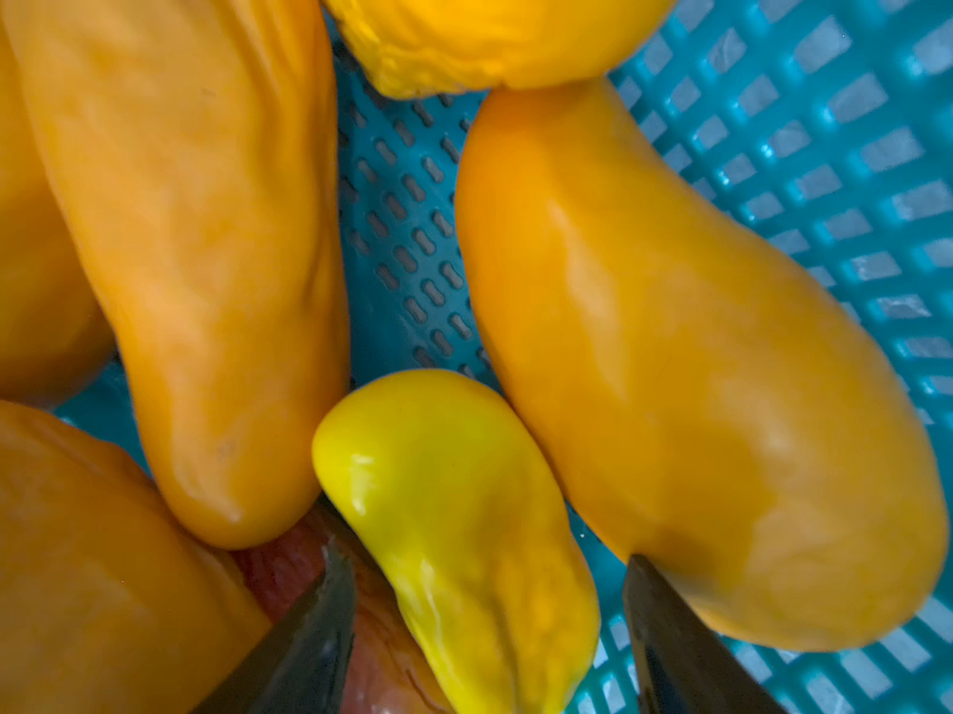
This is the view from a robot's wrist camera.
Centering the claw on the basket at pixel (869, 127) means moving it 66 mm to the right and 89 mm up.
